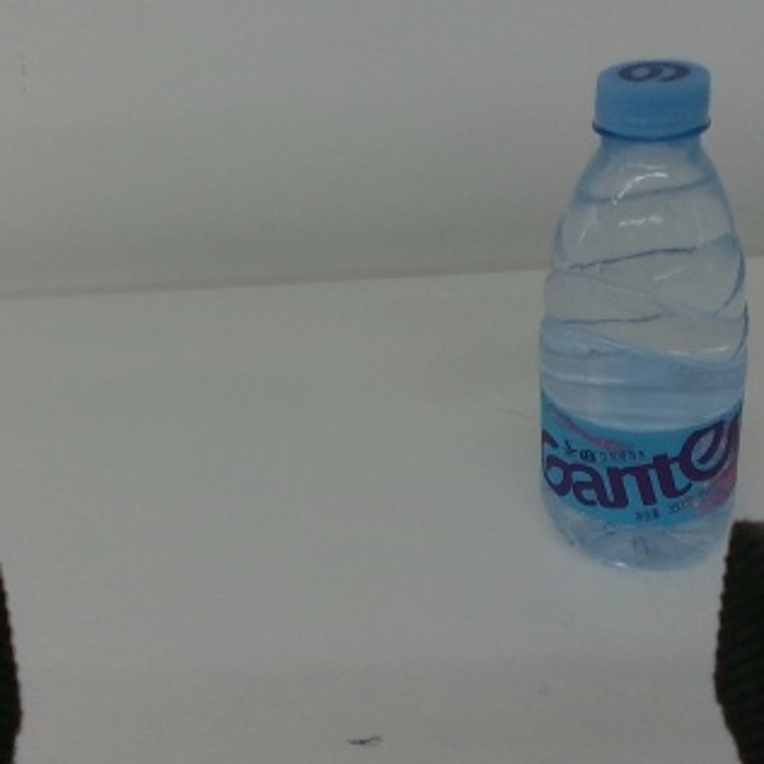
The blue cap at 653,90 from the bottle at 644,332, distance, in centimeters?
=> Straight line: 7.0 centimeters.
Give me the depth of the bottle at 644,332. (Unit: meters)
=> Its depth is about 0.328 meters.
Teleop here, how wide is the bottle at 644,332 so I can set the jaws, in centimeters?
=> 6.0 centimeters or so.
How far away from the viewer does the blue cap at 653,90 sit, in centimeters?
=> About 30.7 centimeters from the camera.
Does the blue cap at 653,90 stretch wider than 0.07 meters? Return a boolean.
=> false
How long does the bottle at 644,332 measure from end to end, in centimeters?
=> Best guess, 15.9 centimeters.
